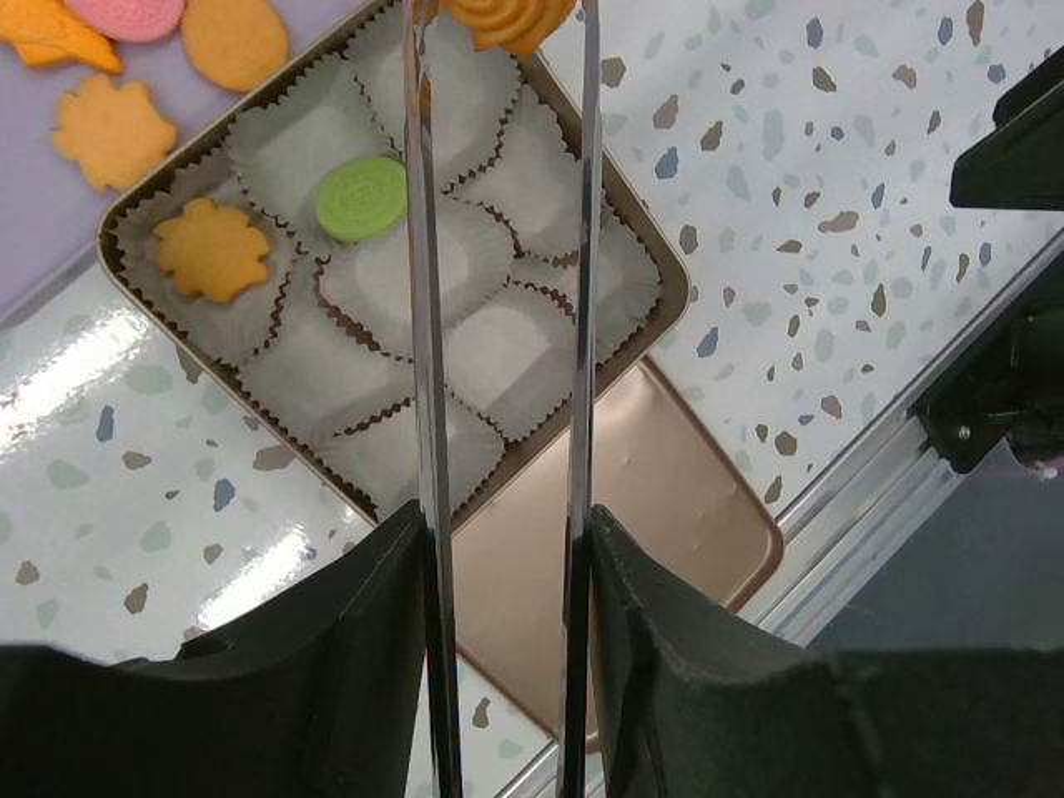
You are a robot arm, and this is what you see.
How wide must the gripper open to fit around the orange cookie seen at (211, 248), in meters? 0.039
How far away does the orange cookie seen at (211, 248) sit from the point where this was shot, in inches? 10.7
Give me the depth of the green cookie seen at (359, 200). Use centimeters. 27.7
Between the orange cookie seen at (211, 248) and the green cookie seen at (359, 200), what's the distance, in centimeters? 6.5
